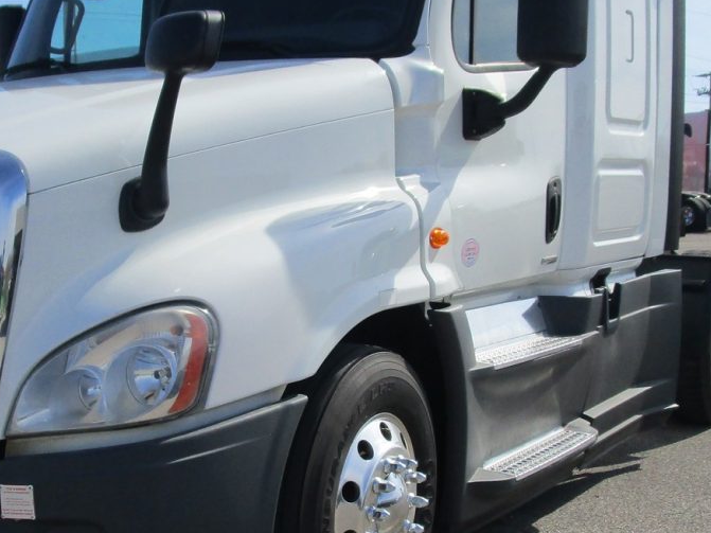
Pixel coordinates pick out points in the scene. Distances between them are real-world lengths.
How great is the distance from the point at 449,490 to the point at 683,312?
3574 millimetres

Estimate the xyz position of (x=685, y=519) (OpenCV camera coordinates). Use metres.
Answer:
(1.47, 1.14, 5.43)

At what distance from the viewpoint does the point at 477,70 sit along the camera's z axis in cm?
444

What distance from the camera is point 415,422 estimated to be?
3.90 metres

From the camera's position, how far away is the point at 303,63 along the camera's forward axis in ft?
13.2

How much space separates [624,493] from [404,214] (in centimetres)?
259

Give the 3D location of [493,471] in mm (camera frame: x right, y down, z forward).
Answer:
(491, 735, 4283)

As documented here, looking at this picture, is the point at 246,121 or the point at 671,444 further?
the point at 671,444

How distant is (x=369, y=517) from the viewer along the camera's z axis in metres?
3.69

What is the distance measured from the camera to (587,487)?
236 inches

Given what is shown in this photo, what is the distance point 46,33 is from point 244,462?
2471 millimetres

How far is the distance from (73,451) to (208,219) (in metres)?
0.80

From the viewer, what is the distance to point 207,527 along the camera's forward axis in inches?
122

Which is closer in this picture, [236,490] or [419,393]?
[236,490]

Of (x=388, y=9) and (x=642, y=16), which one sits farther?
(x=642, y=16)

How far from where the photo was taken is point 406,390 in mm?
3816

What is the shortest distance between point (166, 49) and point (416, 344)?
1.59 meters

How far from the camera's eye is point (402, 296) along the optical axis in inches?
151

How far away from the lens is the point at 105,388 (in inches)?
117

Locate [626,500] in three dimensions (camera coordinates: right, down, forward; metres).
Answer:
(1.29, 1.12, 5.75)

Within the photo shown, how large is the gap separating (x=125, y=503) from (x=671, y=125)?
15.4 feet

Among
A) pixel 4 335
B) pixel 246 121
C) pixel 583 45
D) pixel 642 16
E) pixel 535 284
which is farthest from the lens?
pixel 642 16

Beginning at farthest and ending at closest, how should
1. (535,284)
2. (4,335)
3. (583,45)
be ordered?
(535,284) → (583,45) → (4,335)
